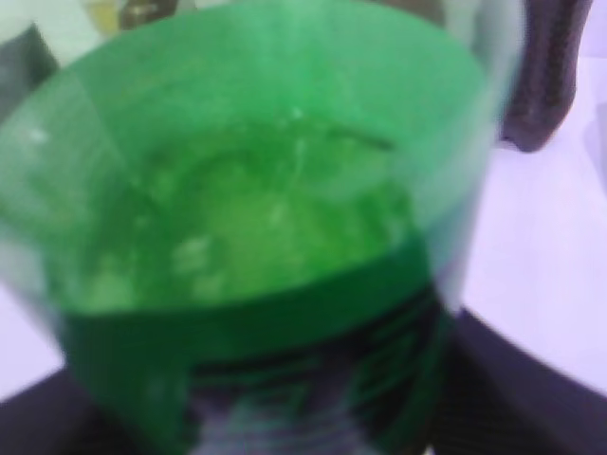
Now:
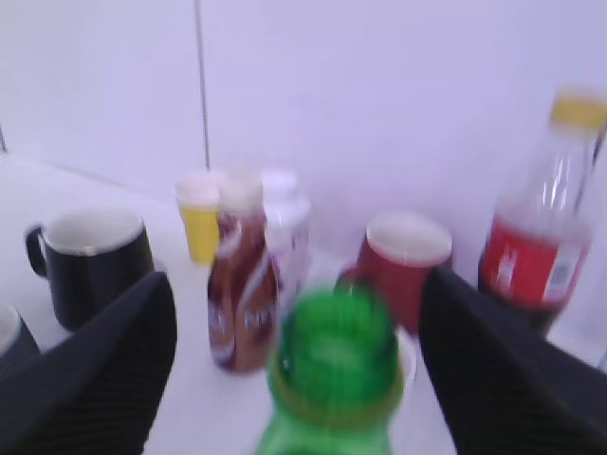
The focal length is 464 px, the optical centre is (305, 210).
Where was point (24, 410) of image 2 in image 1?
on the gripper
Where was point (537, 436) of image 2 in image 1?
on the gripper
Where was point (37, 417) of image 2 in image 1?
on the gripper
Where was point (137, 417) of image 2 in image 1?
on the gripper
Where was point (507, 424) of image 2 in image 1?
on the gripper
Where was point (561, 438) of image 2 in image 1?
on the gripper
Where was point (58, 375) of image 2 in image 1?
on the gripper
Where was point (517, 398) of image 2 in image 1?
on the gripper
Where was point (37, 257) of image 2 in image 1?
out of view
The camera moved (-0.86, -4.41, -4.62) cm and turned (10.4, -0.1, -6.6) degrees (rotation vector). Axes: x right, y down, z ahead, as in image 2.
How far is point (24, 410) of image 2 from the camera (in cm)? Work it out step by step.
In image 1: it moves with the camera, so can't triangulate
Depth ≈ 6.5 cm
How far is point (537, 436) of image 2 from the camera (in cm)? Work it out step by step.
In image 1: it moves with the camera, so can't triangulate
Depth ≈ 6.9 cm
